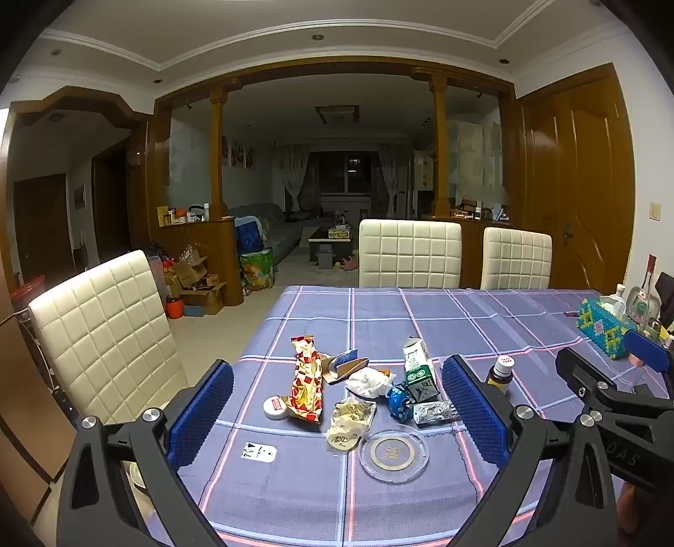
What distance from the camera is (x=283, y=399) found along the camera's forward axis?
33.5 cm

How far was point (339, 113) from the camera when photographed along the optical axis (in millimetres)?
3502

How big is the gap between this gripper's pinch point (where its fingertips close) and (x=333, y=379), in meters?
0.312

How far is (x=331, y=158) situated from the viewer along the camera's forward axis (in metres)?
4.614

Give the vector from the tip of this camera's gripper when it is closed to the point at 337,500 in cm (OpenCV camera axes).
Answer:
(0.1, 20.2, 8.2)

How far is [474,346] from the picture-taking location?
1.605 ft

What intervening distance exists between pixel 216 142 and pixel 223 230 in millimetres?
880

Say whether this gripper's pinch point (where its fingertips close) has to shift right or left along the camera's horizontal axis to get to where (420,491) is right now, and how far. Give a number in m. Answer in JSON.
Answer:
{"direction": "right", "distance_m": 0.096}

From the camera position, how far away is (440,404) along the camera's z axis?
0.320 metres

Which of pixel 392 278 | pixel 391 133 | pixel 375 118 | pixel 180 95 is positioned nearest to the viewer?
pixel 392 278

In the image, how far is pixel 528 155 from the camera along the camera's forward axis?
160.7 centimetres

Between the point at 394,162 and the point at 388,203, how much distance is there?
2.826 feet

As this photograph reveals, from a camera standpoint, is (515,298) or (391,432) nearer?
(391,432)

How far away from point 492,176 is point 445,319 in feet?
7.582

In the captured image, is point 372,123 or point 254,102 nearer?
point 254,102

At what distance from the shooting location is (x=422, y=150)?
176.71 inches

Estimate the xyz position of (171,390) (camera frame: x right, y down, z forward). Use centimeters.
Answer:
(-50.6, 32.1, 62.4)

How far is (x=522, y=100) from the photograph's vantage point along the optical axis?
1.438m

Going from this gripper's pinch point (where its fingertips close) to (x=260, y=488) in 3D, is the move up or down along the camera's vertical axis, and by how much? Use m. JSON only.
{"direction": "down", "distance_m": 0.199}

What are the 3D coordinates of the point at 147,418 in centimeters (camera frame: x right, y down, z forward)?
(-6.4, 4.5, 6.1)

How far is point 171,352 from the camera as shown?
2.101 feet

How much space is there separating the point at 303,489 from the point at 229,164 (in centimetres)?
451.5

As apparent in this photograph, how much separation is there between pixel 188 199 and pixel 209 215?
0.527 metres

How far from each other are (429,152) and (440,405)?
4.968m

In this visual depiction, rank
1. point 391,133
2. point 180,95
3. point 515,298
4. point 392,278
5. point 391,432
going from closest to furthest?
point 391,432, point 515,298, point 392,278, point 180,95, point 391,133

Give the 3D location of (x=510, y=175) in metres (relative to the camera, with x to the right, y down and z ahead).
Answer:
(1.693, -1.074, 1.943)
